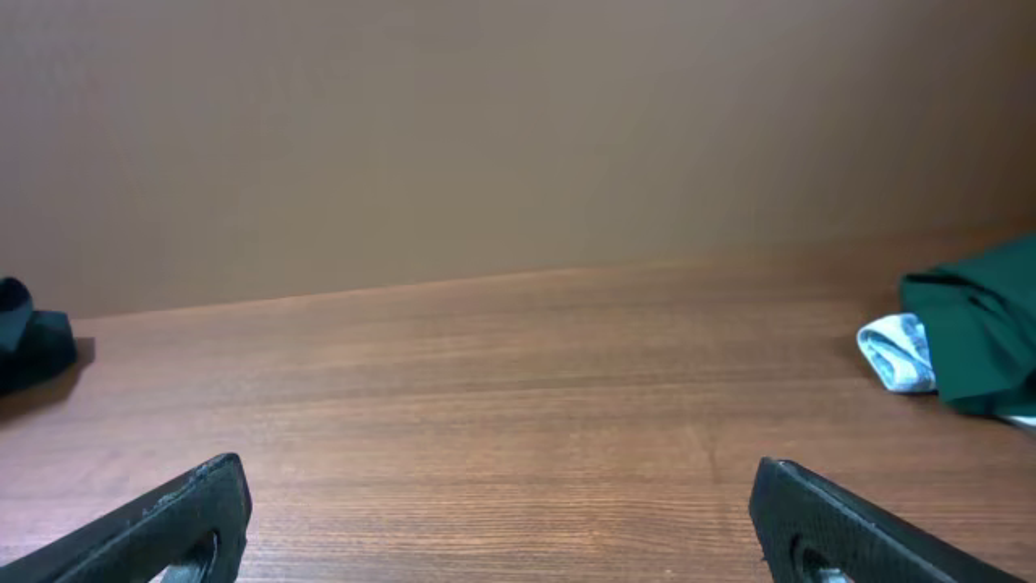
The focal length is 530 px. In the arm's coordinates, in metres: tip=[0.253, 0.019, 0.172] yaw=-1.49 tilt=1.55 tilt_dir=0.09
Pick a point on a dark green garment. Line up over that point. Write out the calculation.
Dark green garment: at (968, 297)
Where the gripper would land: below the picture
Offset right in the picture ≈ 0.294 m
Offset up in the picture ≈ 0.253 m
Picture right, in the arm's axes = (cos(yaw), sin(yaw)) = (cos(-1.49), sin(-1.49)) = (0.081, -0.997)
Picture up, in the arm's axes = (-sin(yaw), cos(yaw)) = (0.997, 0.081)
Move = offset right × picture right + offset up × picture up = 0.294 × (0.081, -0.997) + 0.253 × (0.997, 0.081) = (0.276, -0.273) m
Target = tip + move = (0.253, 0.019) + (0.276, -0.273) = (0.529, -0.254) m
Distance to move = √(0.276² + (-0.273)²) = 0.388 m
Already lined up (within 0.02 m)? 0.388 ≥ 0.02, so no
